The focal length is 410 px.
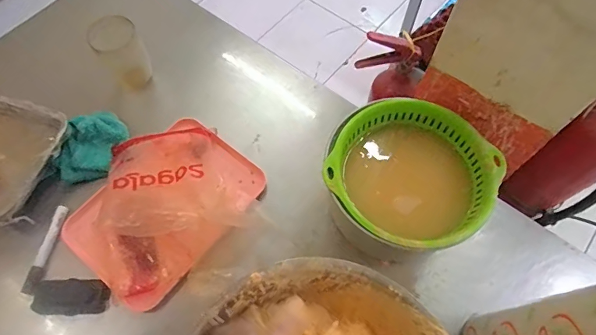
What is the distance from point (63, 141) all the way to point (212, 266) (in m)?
0.347

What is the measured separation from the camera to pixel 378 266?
0.663 meters

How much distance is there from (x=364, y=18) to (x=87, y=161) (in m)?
2.189

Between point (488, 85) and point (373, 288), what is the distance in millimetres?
326

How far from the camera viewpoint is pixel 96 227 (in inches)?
25.55

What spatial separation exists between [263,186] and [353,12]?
209.6 cm

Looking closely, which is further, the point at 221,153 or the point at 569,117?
the point at 221,153

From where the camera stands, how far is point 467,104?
0.618 meters

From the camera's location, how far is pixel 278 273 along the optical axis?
52.1 centimetres

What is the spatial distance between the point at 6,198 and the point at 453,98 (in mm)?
733

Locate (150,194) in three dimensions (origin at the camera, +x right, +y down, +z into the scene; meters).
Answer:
(-0.242, 0.044, 0.660)

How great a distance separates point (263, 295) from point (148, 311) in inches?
7.78

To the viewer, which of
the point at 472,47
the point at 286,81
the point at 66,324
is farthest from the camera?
the point at 286,81

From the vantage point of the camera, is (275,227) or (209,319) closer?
(209,319)

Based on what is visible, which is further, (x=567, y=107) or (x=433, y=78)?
(x=433, y=78)

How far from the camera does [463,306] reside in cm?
63.7

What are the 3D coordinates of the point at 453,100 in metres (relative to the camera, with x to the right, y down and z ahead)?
(0.240, -0.104, 0.632)

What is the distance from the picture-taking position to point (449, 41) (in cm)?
57.3

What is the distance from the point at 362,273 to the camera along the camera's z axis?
52.3cm

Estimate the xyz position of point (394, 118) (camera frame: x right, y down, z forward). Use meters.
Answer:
(0.151, -0.077, 0.636)

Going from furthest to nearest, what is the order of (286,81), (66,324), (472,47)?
1. (286,81)
2. (66,324)
3. (472,47)

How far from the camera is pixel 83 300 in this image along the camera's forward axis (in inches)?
24.58

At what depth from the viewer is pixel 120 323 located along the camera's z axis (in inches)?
24.35
